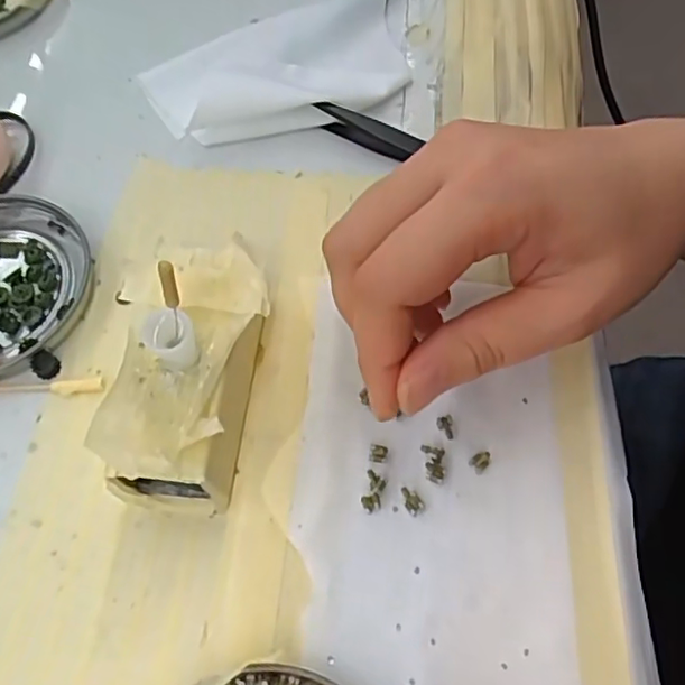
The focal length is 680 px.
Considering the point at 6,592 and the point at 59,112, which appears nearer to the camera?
the point at 6,592

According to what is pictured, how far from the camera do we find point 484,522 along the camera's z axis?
0.22 m

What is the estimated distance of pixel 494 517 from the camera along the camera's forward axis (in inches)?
8.61

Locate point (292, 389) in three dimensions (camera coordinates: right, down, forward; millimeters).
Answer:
(-17, 16, 242)

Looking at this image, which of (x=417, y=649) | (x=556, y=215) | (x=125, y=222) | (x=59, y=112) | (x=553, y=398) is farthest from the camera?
(x=59, y=112)

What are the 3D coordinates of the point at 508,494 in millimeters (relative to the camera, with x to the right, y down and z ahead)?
(54, 50, 222)

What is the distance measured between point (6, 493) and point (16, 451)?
0.047 ft

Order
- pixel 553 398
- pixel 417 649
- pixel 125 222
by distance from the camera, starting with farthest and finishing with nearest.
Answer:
pixel 125 222 > pixel 553 398 > pixel 417 649

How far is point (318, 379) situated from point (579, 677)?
0.400 feet

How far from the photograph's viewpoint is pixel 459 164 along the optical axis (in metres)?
0.18

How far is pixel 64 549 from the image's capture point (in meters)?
0.23

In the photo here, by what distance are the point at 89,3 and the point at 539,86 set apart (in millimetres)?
231

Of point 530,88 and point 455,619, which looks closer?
point 455,619

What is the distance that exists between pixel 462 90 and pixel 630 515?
0.631ft

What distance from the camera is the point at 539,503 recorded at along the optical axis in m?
0.22

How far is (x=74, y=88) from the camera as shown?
318 millimetres

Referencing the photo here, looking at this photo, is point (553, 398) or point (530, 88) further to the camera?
point (530, 88)

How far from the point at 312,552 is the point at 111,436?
0.233 ft

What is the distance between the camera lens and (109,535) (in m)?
0.23

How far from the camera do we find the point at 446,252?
6.80 inches

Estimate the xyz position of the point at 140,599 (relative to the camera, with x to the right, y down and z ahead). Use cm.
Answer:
(-6.1, 7.8, 21.7)

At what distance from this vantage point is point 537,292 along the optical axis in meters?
0.19

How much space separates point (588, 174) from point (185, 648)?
7.08 inches
